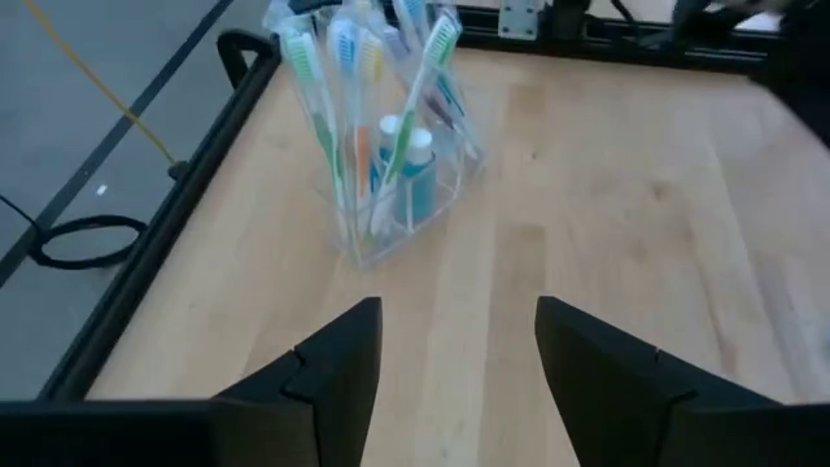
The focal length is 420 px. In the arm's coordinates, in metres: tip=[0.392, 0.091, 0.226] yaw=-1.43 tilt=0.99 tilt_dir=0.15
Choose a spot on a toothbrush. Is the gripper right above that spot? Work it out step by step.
Toothbrush: at (445, 33)
Spot straight below the gripper: (436, 460)
Gap right in the image ≈ 0.007 m
Gap up in the image ≈ 0.229 m
Image right, in the arm's axes = (cos(yaw), sin(yaw)) = (cos(-1.43), sin(-1.43)) = (0.140, -0.990)
Image up, in the arm's axes = (-sin(yaw), cos(yaw)) = (0.990, 0.140)
Move = gap right × image right + gap up × image up = 0.007 × (0.140, -0.990) + 0.229 × (0.990, 0.140) = (0.228, 0.025) m
New position = tip + move = (0.392, 0.091) + (0.228, 0.025) = (0.620, 0.116) m
Distance to move = √(0.228² + 0.025²) = 0.229 m
Lined up (within 0.02 m)? 0.229 ≥ 0.02, so no
